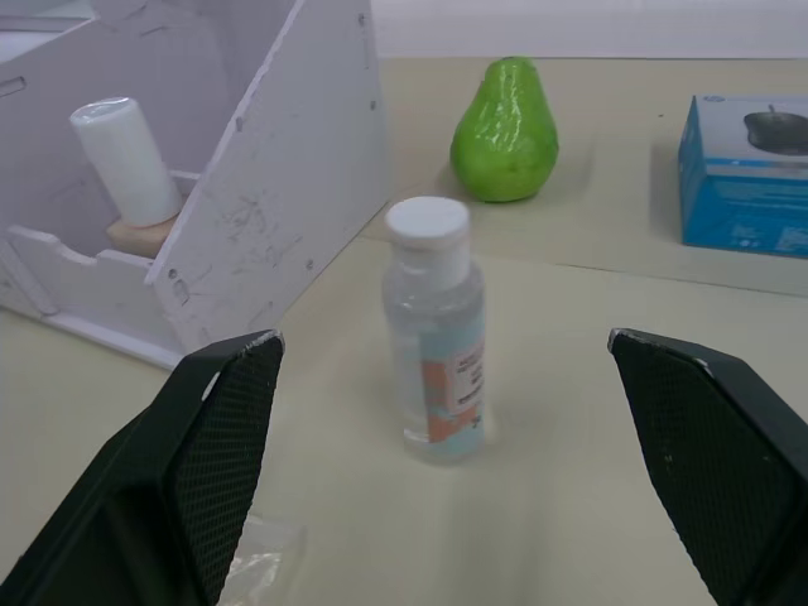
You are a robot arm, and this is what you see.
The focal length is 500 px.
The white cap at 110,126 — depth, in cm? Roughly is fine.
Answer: 19 cm
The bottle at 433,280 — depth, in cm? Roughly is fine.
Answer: 14 cm
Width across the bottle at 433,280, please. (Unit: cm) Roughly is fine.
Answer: 3 cm
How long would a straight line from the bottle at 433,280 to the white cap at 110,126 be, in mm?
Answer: 141 mm
